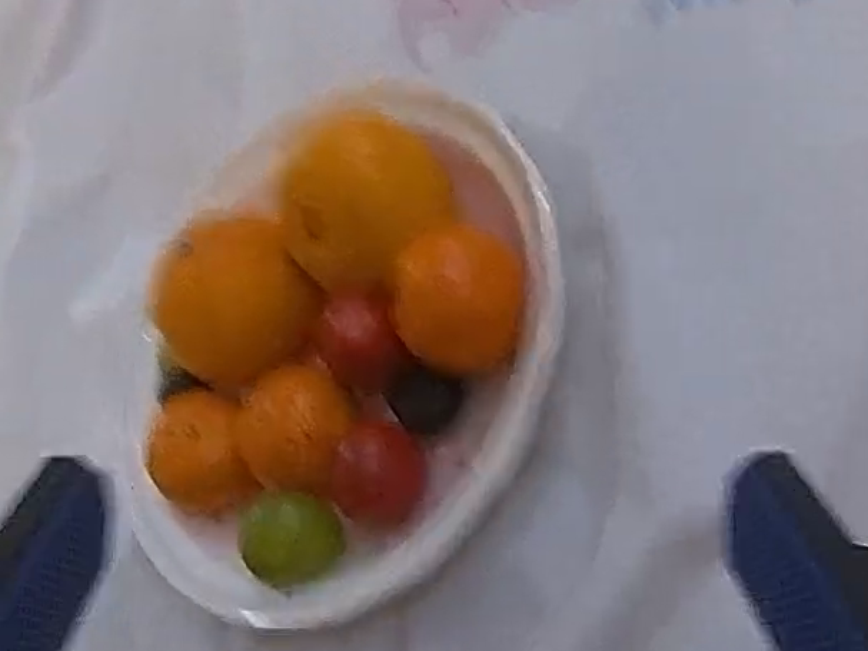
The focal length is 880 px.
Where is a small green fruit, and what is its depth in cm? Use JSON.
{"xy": [292, 538], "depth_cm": 25.3}
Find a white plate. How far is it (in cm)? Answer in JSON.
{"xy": [536, 251], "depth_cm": 25.2}
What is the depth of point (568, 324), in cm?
25.1
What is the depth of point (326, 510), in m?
0.26
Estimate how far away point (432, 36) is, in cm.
33.8
